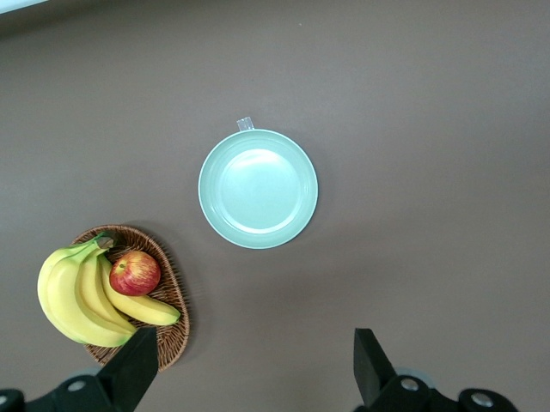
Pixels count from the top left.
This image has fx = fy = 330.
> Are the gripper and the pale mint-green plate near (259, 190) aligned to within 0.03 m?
no
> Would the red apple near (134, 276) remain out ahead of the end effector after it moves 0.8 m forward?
no
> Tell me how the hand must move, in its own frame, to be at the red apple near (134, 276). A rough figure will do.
0.22 m to the left, 0.08 m down, 0.36 m forward
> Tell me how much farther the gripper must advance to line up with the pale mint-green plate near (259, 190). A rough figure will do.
0.41 m
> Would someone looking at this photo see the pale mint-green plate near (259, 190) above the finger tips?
yes
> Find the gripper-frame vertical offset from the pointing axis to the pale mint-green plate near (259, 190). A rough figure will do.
0.06 m up
